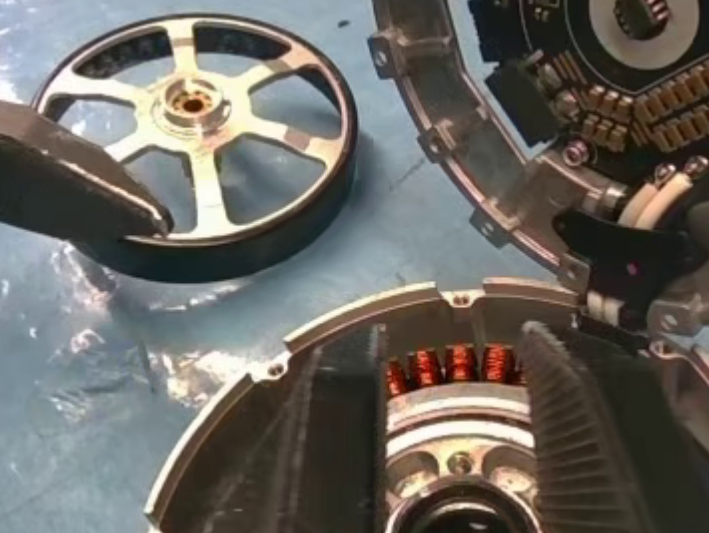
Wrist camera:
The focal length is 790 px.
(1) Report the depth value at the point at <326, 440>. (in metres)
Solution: About 0.071 m
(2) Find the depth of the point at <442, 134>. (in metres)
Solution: About 0.135 m
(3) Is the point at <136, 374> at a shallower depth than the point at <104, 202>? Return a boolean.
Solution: False
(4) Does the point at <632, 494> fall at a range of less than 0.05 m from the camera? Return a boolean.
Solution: False
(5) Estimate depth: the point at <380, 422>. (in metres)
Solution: About 0.074 m
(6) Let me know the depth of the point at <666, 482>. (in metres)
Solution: About 0.067 m
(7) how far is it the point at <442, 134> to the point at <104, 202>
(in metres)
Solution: About 0.065 m
